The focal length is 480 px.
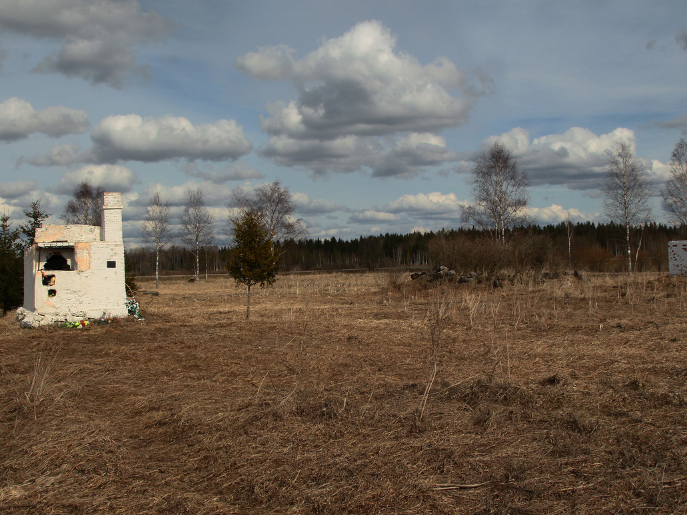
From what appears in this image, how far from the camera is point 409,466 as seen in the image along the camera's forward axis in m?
4.02

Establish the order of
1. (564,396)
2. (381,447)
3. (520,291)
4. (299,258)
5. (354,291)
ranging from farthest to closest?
(299,258) > (354,291) > (520,291) > (564,396) > (381,447)

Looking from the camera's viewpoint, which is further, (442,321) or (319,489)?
(442,321)

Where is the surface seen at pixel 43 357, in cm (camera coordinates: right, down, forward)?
(-566, 190, 955)

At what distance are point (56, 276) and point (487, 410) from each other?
12160mm

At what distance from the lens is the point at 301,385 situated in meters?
6.64

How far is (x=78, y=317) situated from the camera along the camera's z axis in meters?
13.4

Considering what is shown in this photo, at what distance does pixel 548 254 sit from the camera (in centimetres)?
2343

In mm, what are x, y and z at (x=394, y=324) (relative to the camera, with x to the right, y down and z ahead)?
(1362, 1773, 12624)

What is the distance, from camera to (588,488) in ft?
11.3

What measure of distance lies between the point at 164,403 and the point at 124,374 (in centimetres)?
220

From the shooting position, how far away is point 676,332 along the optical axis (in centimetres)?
919

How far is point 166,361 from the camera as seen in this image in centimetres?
903

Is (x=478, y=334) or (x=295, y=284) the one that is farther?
(x=295, y=284)

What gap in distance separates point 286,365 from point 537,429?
15.5 ft

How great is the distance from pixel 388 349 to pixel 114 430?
5318mm

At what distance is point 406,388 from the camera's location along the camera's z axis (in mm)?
6305

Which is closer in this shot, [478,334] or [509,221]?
[478,334]

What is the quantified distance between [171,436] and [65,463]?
0.96m

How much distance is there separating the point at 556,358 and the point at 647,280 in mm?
16746

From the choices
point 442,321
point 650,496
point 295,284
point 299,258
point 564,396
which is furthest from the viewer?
point 299,258

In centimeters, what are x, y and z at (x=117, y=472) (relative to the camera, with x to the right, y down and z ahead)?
(-191, 182, 423)

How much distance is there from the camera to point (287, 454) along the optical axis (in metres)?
4.39
